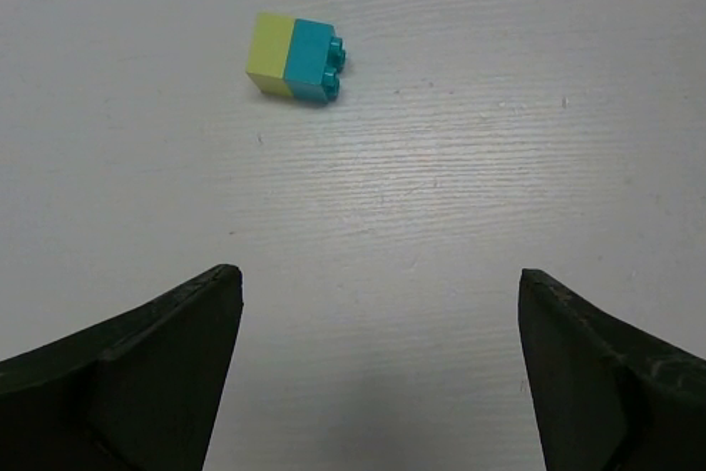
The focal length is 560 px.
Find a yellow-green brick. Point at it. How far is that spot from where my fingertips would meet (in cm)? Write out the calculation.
Where the fingertips would meet: at (377, 278), depth: about 14.9 cm
Yellow-green brick: at (273, 32), depth: about 27.7 cm
Forward = object depth - fingertip depth = 27.7 - 14.9 = 12.8 cm
Right of the fingertips: about -5.6 cm
Down from the fingertips: about -10.8 cm
Straight-line distance = sqrt(forward^2 + right^2 + down^2) = sqrt(12.8^2 + (-5.6)^2 + (-10.8)^2) = 17.7 cm
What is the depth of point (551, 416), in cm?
11.7
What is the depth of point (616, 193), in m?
0.300
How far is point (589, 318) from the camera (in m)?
0.105
